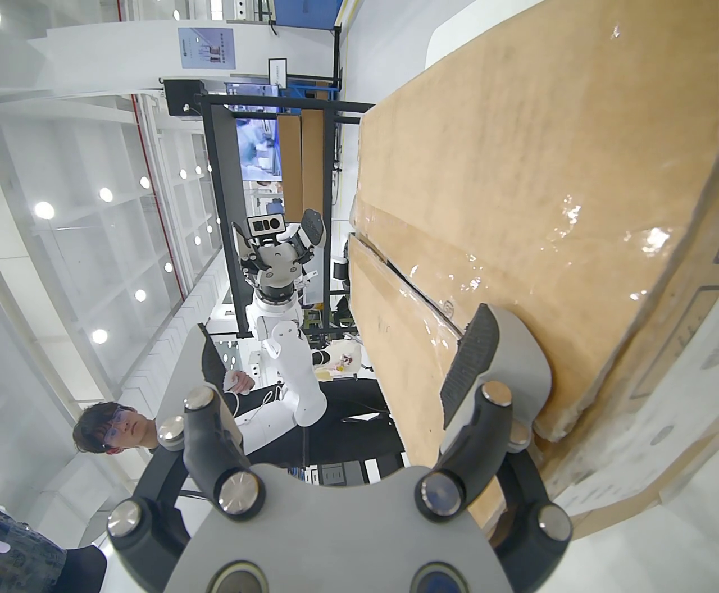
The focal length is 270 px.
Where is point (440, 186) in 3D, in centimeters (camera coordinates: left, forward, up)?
(-4.4, 13.8, 5.7)

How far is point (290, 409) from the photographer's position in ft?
2.08

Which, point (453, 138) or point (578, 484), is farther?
point (453, 138)

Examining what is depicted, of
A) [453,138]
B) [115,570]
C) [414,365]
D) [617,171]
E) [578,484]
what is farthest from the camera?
[115,570]

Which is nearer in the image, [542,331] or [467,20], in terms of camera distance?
[542,331]

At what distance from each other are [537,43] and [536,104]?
0.02m

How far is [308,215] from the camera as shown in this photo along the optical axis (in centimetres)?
38.8

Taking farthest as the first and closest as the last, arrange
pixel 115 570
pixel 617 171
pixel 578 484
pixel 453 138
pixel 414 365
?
pixel 115 570
pixel 414 365
pixel 453 138
pixel 578 484
pixel 617 171

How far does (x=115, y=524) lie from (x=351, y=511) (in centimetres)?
5.6

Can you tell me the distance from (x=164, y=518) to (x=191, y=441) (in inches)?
0.77

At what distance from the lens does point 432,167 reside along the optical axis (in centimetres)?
14.4

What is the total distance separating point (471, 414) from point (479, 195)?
0.09 m

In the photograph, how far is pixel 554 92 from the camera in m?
0.07

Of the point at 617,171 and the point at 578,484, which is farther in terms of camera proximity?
the point at 578,484

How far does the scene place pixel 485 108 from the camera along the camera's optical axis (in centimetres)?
10.1

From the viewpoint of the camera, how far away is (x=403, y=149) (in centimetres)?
17.3

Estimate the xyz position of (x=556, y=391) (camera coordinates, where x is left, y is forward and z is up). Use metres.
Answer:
(-0.061, 0.081, -0.028)

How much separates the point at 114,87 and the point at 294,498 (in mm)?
4958

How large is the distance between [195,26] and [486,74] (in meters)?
4.50

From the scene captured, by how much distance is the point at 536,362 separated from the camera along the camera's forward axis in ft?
0.25

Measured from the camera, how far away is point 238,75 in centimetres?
312.6

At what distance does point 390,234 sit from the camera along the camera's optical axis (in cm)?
21.0

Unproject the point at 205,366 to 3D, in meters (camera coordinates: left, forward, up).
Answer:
(0.051, 0.092, -0.023)
